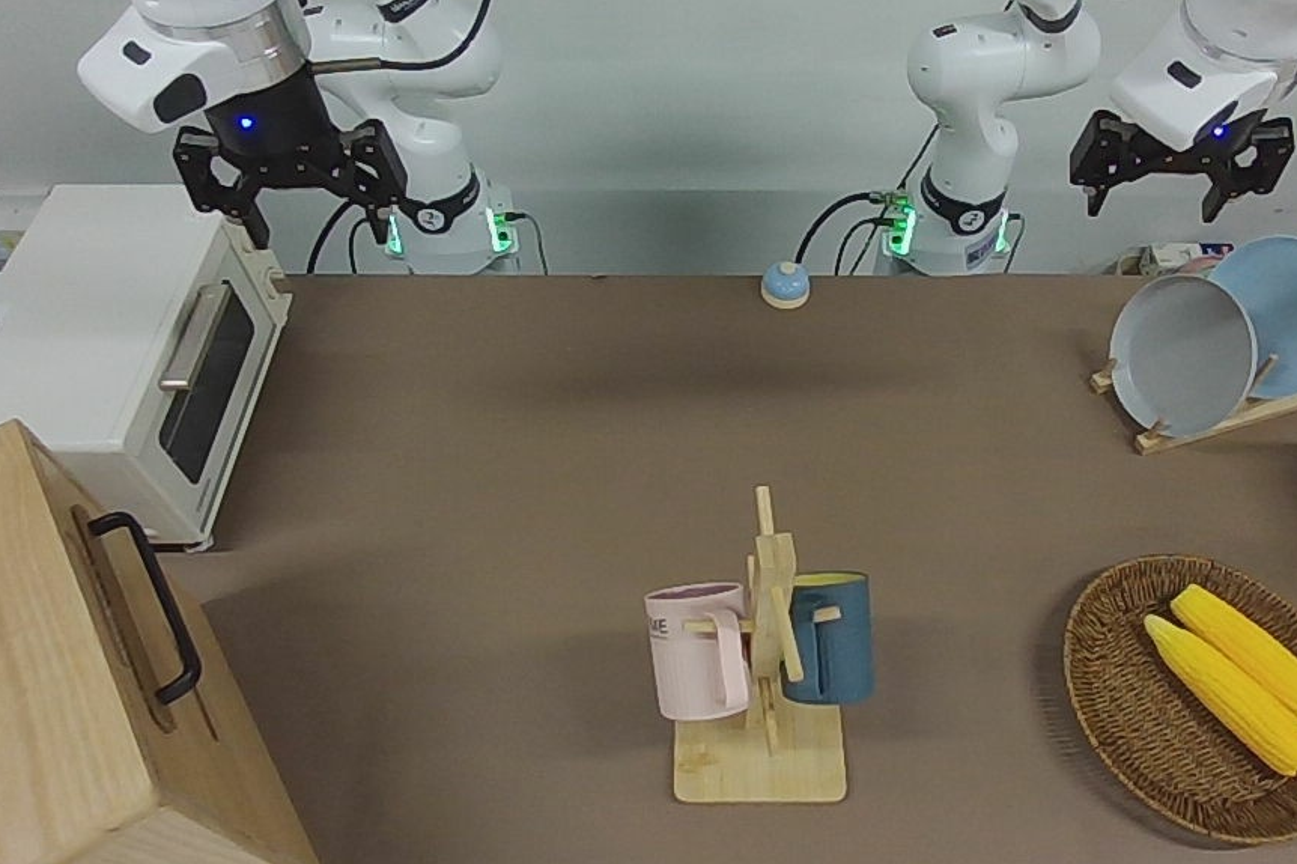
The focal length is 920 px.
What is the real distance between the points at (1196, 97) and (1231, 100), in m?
0.021
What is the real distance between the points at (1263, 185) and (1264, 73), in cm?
17.3
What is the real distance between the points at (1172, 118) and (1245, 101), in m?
0.046
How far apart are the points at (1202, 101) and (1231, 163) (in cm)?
16.4
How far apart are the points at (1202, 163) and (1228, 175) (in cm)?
3.2
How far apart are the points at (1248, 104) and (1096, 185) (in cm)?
15.8
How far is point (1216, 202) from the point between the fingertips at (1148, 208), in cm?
5.2
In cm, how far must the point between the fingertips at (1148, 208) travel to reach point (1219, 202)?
5.4
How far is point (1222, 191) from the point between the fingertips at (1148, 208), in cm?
5.8
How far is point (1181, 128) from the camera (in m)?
0.590
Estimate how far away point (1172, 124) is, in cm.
59.2
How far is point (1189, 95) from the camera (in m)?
0.590
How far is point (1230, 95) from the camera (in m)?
0.584
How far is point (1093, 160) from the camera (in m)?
0.719
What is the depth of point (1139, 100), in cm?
60.1
